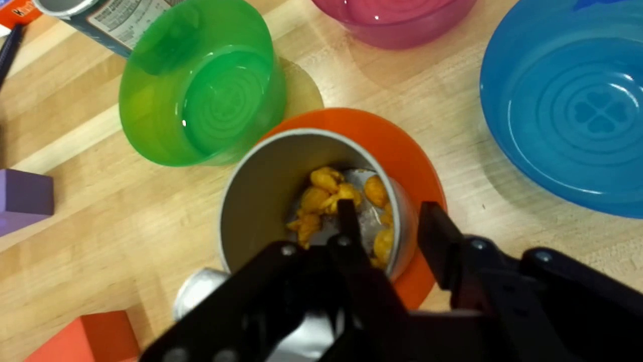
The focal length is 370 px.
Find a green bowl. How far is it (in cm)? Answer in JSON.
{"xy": [202, 97], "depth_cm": 28.9}
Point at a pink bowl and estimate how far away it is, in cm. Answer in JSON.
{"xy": [394, 24], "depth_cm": 19.9}
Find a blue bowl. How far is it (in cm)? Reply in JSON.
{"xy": [561, 76], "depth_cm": 20.2}
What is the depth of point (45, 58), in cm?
37.1
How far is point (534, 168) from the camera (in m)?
0.197
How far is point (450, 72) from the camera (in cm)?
22.9
